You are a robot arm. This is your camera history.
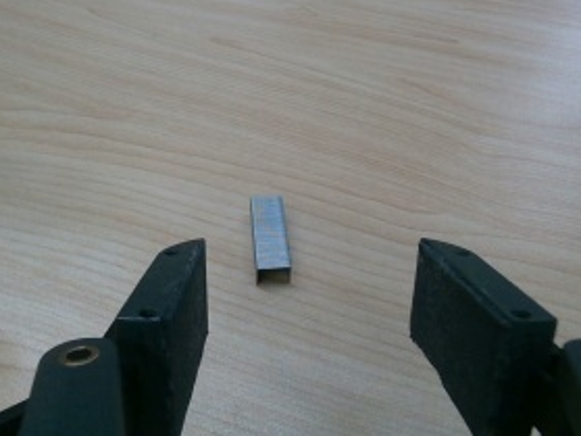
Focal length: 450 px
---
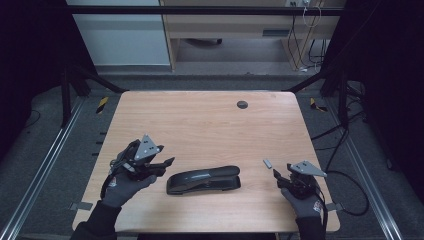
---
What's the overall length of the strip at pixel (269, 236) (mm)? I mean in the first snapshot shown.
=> 35 millimetres
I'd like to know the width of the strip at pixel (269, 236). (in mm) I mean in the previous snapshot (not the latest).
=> 14 millimetres
